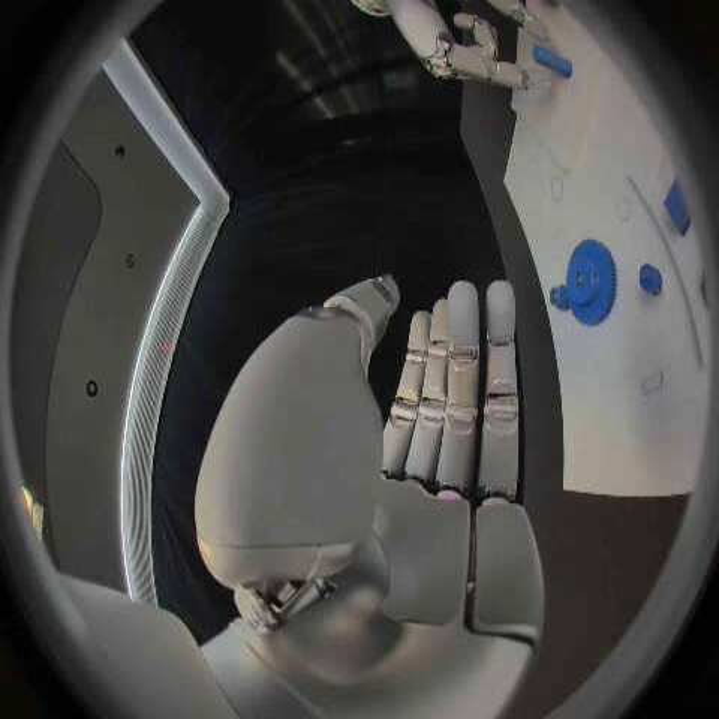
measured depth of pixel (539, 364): 9.4 in
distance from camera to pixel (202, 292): 42.3 in
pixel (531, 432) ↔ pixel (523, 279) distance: 8.3 in
